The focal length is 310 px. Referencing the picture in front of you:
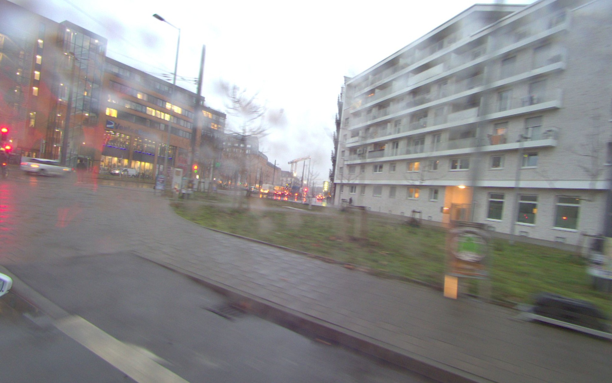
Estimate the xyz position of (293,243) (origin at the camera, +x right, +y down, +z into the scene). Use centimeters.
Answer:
(-35, 108, 814)

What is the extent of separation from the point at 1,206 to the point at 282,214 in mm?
10996

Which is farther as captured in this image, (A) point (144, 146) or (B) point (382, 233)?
(A) point (144, 146)

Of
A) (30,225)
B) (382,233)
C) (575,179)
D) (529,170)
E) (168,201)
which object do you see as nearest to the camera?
(30,225)

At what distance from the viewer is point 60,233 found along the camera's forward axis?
6508 millimetres

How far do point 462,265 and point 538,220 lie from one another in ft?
80.8

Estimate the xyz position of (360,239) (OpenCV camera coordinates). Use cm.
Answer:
(164, 117, 964)

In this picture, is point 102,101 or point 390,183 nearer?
point 390,183

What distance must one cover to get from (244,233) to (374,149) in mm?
39728

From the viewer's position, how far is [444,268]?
7.50 meters

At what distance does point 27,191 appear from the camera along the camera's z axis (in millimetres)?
13365

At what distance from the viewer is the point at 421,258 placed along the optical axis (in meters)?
8.80

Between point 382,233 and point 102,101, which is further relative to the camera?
point 102,101

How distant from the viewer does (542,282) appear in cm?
763

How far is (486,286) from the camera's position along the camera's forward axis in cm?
622

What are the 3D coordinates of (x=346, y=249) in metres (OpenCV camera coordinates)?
(1.02, 1.26, 8.32)

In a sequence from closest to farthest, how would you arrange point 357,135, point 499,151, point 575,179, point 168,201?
point 357,135
point 168,201
point 575,179
point 499,151

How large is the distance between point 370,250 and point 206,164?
28.3m

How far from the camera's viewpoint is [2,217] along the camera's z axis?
7.52 metres

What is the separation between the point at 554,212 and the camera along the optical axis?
2351 centimetres

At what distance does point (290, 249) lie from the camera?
7.47 m

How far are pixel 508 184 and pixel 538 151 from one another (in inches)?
128

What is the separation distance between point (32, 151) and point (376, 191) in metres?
70.2
